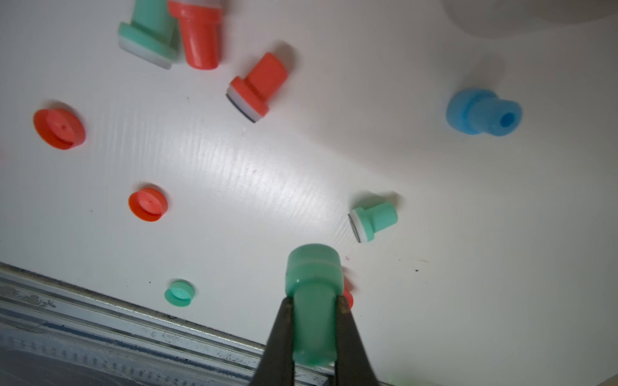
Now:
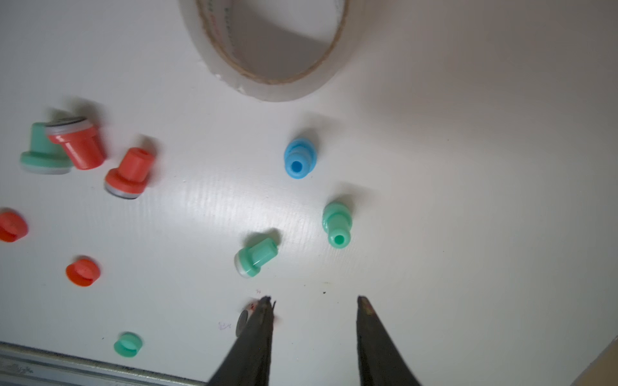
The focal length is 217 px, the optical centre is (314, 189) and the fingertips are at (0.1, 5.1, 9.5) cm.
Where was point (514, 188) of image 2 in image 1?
out of view
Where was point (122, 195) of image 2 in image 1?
[247, 113]
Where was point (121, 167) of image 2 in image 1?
[252, 76]
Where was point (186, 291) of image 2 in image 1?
[268, 246]
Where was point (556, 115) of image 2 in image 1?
out of view
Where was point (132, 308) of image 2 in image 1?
[196, 255]
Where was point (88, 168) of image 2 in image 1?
[201, 68]
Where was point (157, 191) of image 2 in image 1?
[279, 120]
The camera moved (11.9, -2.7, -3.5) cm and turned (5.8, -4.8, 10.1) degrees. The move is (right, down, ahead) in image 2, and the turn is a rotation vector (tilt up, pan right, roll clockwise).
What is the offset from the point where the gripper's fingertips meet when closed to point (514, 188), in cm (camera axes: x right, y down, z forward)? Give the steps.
In image 1: out of view, so can't triangulate
Depth by eye ≈ 19.4 cm
Right of the camera = (x - centre x) × depth / focal length = (514 - 314) × 19.4 / 217 = 17.9 cm
Down from the camera = (y - centre y) × depth / focal length = (188 - 189) × 19.4 / 217 = -0.1 cm
Offset = (right, down, depth) - fingertips = (17.9, -0.1, 19.4) - (0.1, 5.1, 9.5) = (17.8, -5.2, 9.9) cm
Between the fingers? no
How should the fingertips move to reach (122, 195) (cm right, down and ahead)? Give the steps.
In image 1: (247, 113)
Lens distortion: small
With the camera's turn undone = (247, 113) rotated by (-5.8, 4.8, -10.1) degrees = (258, 149)
Disparity in x = 258 - 122 = 136 px
Pixels from centre = 258 - 314 = -56 px
Depth = (focal length × move right - pixels from centre × move ahead) / disparity = (217 × 11.9 - (-56) × (-3.5)) / 136 = (2582.3 - 196) / 136 = 2386.3 / 136 = 17.5 cm
Right of the camera = (x - centre x) × depth / focal length = (122 - 314) × 17.5 / 217 = -15.5 cm
Down from the camera = (y - centre y) × depth / focal length = (195 - 189) × 17.5 / 217 = 0.5 cm
Offset = (right, down, depth) - fingertips = (-15.5, 0.5, 17.5) - (0.1, 5.1, 9.5) = (-15.6, -4.6, 8.0) cm
Between the fingers? no
